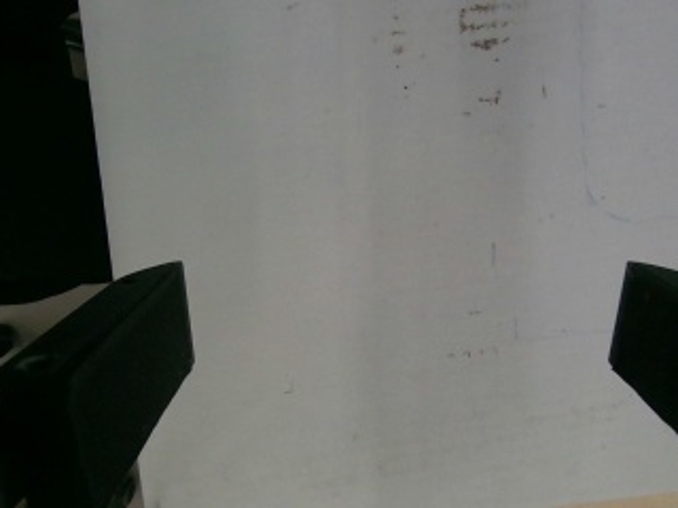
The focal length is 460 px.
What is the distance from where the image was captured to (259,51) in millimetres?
277

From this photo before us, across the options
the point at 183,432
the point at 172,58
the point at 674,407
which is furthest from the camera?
the point at 183,432

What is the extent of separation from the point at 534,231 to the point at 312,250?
144 millimetres

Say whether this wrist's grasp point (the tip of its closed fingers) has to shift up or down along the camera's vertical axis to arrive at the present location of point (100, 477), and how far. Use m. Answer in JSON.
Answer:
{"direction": "down", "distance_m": 0.025}

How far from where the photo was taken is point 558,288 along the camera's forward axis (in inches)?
11.69

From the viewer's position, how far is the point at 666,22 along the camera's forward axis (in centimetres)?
28.1

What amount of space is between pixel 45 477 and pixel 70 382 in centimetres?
1.4

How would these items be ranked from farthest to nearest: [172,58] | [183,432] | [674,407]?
[183,432]
[172,58]
[674,407]

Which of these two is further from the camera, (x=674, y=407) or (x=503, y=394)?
(x=503, y=394)

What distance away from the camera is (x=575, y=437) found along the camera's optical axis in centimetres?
30.8

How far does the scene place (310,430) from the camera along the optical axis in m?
0.302

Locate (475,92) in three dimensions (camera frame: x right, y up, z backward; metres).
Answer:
(0.085, 0.101, -0.282)

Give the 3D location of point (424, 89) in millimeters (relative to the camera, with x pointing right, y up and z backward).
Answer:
(53, 101, -281)

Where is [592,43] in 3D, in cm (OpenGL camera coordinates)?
(15.9, 13.3, -28.1)

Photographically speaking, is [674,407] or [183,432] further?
[183,432]

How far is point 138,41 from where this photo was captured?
0.900ft

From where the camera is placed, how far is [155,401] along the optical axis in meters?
0.083

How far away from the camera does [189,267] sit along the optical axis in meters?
0.290

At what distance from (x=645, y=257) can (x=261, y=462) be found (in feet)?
0.945

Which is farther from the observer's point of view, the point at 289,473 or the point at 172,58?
the point at 289,473

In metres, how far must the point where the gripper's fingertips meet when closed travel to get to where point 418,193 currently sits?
0.185

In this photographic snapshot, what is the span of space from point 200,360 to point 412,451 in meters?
0.152

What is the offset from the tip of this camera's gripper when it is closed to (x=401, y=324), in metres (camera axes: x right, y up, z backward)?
(0.027, -0.040, -0.185)

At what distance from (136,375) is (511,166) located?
0.266 meters

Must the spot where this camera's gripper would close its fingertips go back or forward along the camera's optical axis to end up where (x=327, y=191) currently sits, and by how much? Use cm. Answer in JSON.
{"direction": "forward", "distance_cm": 17.5}

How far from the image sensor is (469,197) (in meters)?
0.289

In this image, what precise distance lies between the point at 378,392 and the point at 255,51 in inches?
8.91
